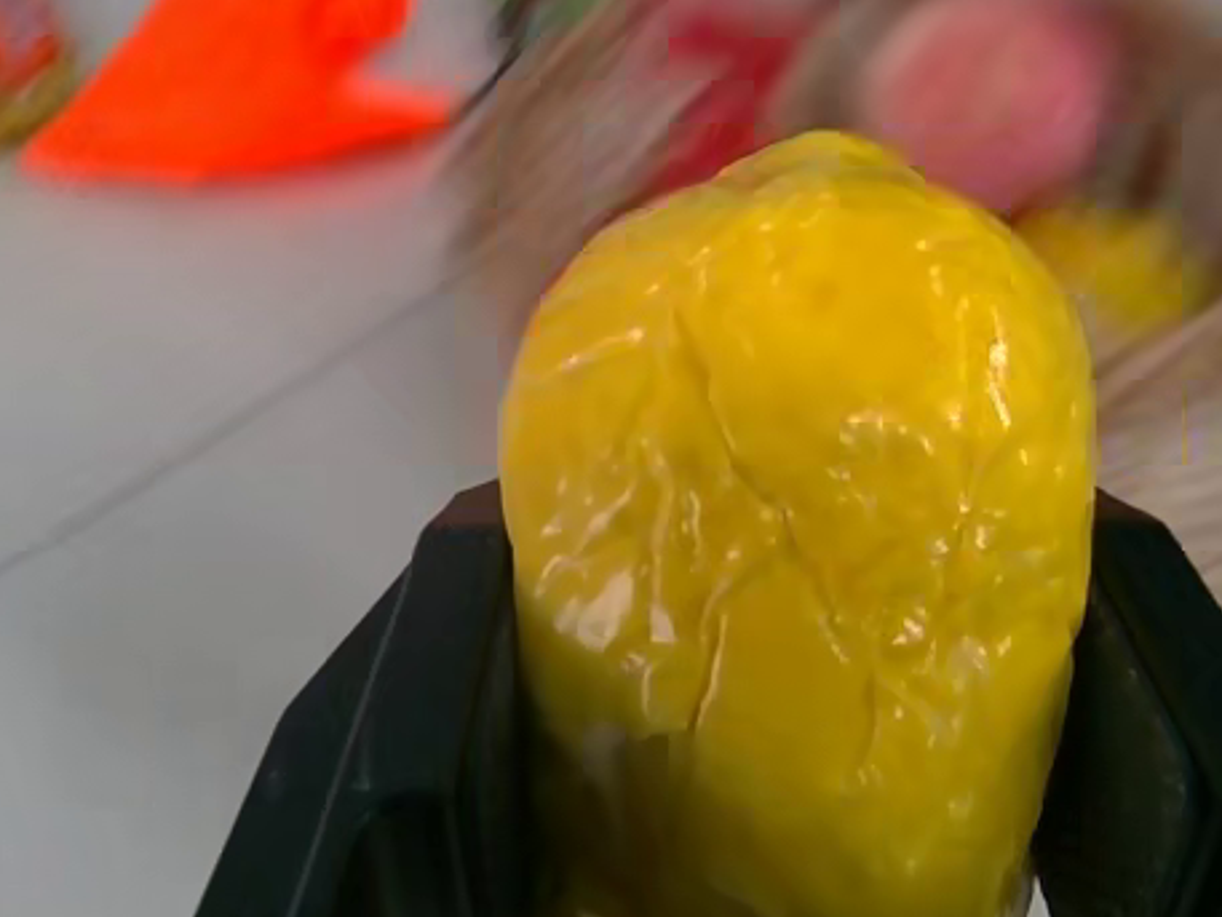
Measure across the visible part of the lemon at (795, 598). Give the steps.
Physical size ≈ 3.8 cm
Edge pixels: (517, 598), (1084, 598)
Apparent size = 1084 - 517 = 567 px
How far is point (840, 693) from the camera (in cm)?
6.3
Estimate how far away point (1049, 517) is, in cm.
6.8
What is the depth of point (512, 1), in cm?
47.1
